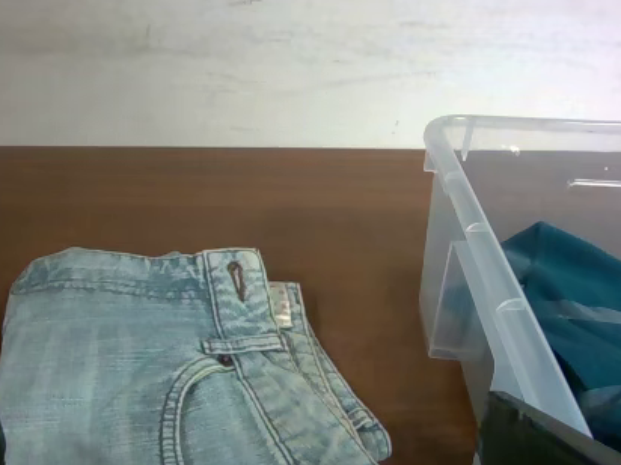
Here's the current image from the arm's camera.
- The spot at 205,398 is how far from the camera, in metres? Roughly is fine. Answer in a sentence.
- The spot at 205,398 is at a depth of 0.26 metres.
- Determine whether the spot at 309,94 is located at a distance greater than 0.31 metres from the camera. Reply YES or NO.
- YES
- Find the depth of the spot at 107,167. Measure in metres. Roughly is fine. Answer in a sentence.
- The camera sees the spot at 107,167 at a depth of 0.56 metres.
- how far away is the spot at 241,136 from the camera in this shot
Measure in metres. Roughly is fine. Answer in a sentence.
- The spot at 241,136 is at a depth of 0.62 metres.
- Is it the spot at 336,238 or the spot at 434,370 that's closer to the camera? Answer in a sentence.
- Of the spot at 336,238 and the spot at 434,370, the one in front from the camera's view is the spot at 434,370.
